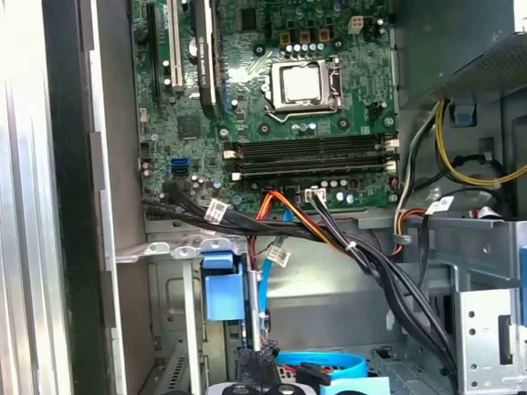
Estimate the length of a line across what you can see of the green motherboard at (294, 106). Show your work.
Physical span ≈ 24.6 cm
Edge pixels: (138, 106), (394, 106)
Span in the image = 394 - 138 = 256 px
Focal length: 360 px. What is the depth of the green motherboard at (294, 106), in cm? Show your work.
Depth = focal length × physical span / span in the image = 360 × 24.6 / 256 = 34.6 cm
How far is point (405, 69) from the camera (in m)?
0.337
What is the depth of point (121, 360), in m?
0.201
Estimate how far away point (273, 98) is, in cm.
34.3
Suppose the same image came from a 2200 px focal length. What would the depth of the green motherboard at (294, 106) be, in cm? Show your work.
Depth = focal length × physical span / span in the image = 2200 × 24.6 / 256 = 211.4 cm
